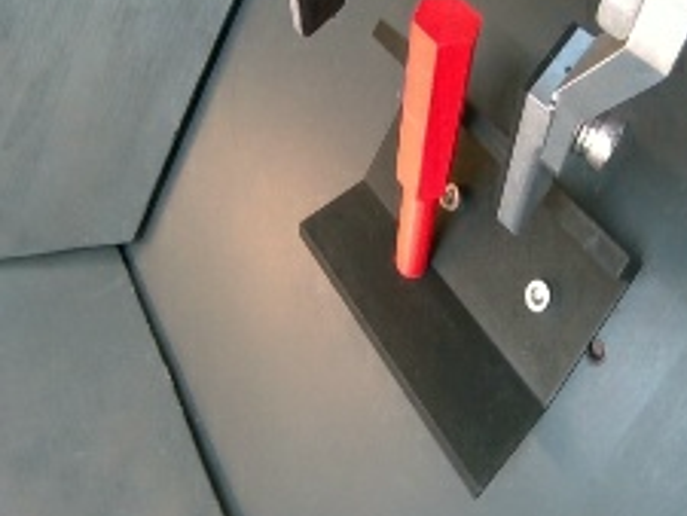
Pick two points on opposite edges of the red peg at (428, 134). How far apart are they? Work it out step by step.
True span ≈ 1.8 cm
Edges: (402, 129), (452, 140)
Span in pixels = √((452 - 402)² + (140 - 129)²) = 51 px
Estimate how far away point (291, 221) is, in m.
0.286
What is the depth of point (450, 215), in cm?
22.2
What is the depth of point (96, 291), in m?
0.355
